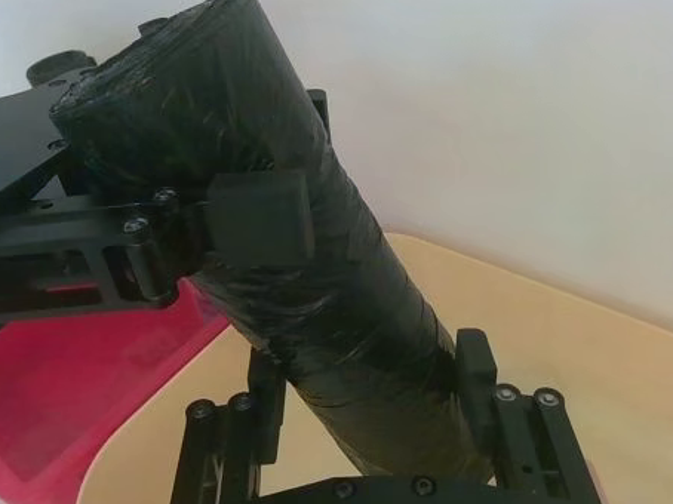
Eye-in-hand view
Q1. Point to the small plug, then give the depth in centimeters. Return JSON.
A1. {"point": null, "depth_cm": null}

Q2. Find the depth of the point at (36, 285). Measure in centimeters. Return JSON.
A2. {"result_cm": 11.1}

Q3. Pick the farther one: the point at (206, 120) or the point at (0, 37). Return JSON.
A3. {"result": "point at (0, 37)"}

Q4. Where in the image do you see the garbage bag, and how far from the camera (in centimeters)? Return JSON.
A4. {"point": [317, 292], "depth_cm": 14.4}

